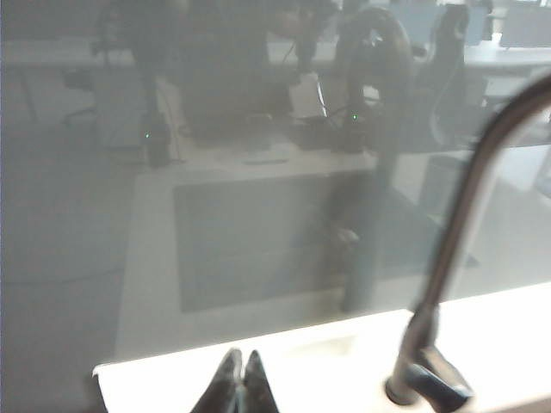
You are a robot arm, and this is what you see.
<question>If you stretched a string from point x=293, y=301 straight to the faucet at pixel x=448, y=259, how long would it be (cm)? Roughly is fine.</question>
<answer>18 cm</answer>
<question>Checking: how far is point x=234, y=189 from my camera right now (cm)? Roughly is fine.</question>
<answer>35 cm</answer>
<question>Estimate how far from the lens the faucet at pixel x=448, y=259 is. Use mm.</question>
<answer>335 mm</answer>
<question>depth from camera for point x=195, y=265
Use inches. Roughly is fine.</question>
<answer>15 in</answer>
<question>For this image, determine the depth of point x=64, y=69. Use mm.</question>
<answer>263 mm</answer>
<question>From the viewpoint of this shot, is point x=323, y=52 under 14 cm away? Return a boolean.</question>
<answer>false</answer>
